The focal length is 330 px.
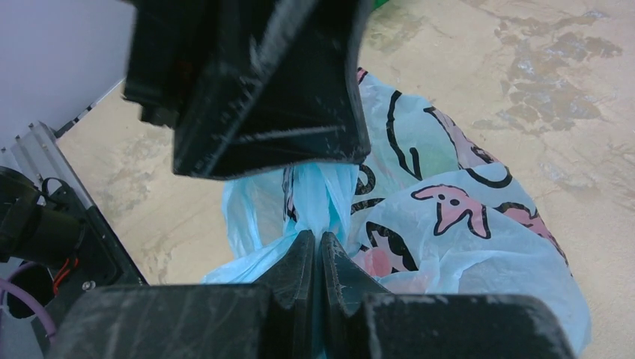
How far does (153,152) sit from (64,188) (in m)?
0.14

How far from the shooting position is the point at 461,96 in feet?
1.20

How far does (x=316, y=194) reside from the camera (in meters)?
0.15

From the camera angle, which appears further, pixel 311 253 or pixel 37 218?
pixel 37 218

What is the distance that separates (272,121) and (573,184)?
306 mm

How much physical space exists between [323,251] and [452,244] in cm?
9.4

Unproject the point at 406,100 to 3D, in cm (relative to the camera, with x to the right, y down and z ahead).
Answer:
(6.2, -6.3, 24.3)

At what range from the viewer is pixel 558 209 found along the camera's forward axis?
0.943 feet

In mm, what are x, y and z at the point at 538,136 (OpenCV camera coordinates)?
(214, -48, 321)

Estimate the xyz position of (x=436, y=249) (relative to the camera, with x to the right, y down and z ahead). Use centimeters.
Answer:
(6.1, 3.5, 17.5)

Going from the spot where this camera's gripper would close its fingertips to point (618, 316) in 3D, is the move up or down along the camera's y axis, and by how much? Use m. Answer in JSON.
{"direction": "down", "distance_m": 0.075}

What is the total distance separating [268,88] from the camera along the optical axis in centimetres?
10.1

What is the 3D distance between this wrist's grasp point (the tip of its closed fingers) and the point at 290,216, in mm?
22

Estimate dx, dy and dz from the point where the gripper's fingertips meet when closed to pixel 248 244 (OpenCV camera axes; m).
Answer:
(-0.039, 0.007, 0.029)

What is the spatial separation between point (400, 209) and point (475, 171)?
7.1 centimetres

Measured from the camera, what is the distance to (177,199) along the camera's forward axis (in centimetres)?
41.5

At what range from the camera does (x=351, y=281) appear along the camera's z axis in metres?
0.09

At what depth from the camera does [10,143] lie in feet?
1.85

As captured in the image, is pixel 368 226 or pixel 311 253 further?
pixel 368 226

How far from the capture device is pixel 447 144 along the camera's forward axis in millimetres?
231

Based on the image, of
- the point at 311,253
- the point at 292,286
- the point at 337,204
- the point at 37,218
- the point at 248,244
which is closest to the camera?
the point at 292,286

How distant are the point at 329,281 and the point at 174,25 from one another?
3.07 inches

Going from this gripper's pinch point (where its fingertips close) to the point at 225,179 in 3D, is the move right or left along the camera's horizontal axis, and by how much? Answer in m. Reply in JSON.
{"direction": "left", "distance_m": 0.033}

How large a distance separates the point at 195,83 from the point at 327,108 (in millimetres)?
44

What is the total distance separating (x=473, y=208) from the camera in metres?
0.19

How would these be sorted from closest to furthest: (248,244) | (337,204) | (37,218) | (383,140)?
(337,204) < (248,244) < (383,140) < (37,218)

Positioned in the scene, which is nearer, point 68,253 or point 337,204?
point 337,204
